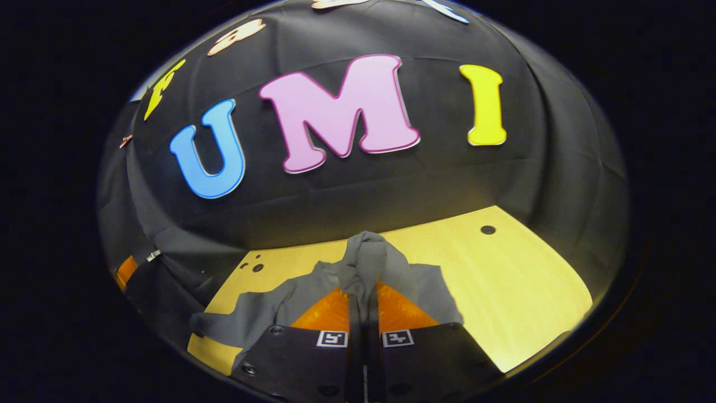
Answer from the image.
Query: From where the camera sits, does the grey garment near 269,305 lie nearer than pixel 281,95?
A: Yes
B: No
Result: B
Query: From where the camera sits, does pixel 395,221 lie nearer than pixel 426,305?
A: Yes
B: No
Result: B
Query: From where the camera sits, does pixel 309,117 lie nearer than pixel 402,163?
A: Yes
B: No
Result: A
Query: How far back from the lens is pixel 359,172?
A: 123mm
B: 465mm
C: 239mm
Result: B
